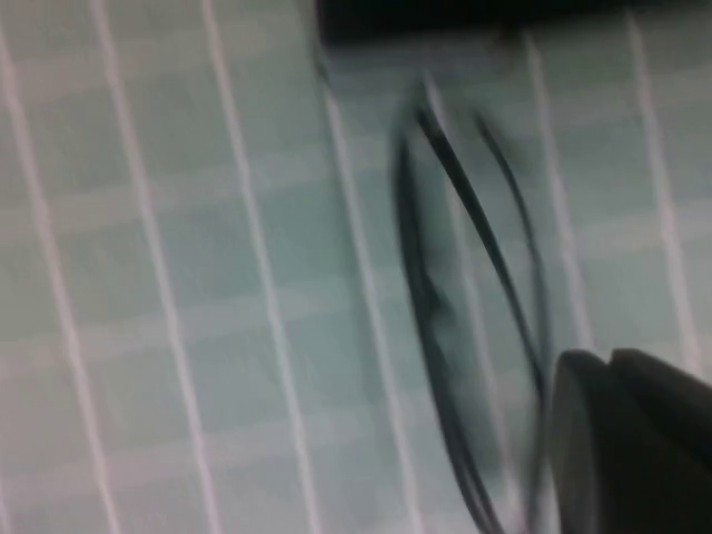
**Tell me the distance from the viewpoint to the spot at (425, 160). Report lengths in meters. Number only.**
0.269

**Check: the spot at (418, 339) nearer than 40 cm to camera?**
yes

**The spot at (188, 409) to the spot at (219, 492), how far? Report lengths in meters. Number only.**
0.036

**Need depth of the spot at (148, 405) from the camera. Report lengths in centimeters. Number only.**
27.2

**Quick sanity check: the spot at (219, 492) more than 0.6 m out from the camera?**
no

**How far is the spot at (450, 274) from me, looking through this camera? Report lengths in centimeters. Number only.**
27.3

